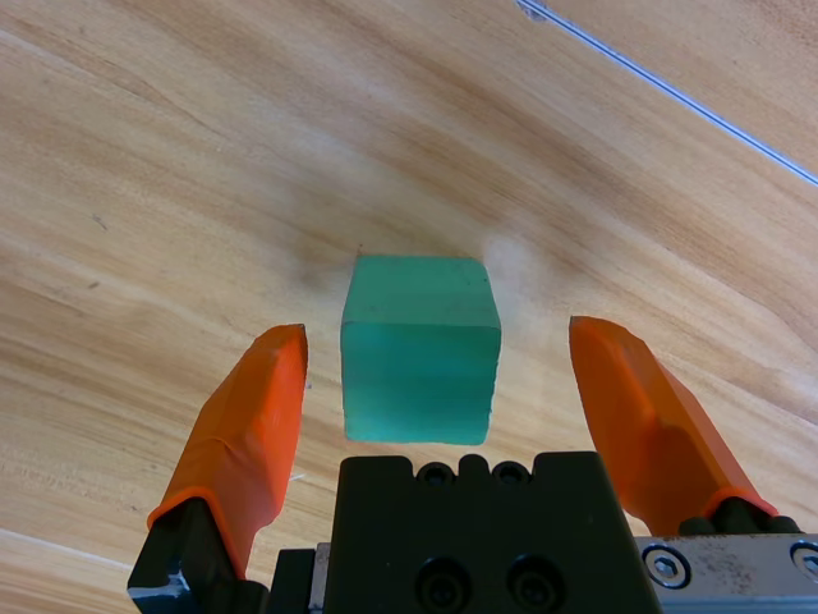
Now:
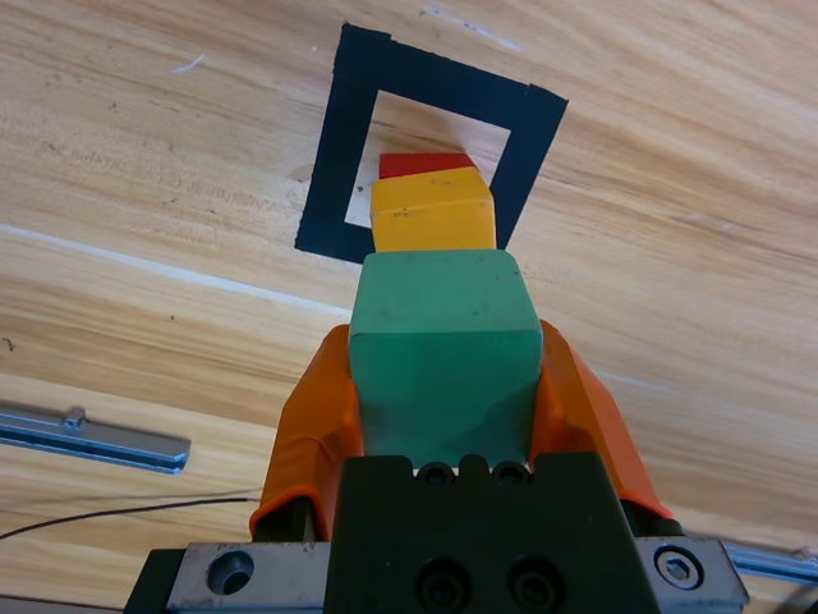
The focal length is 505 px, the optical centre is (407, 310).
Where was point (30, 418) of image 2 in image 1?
out of view
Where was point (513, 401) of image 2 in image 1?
moved
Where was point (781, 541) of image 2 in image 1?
out of view
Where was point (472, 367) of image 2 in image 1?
moved
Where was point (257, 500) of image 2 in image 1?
out of view
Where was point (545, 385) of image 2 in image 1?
on the gripper
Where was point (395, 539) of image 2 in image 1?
on the gripper
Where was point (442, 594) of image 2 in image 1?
on the gripper
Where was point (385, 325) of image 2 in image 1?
moved
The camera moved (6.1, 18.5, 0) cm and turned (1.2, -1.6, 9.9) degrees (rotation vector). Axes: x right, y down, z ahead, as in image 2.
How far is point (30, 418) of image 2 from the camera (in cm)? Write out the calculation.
In image 1: out of view, so can't triangulate
Depth ≈ 28.7 cm
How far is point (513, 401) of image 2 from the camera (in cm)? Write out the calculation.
In image 1: it moved, so can't triangulate
Depth ≈ 11.7 cm
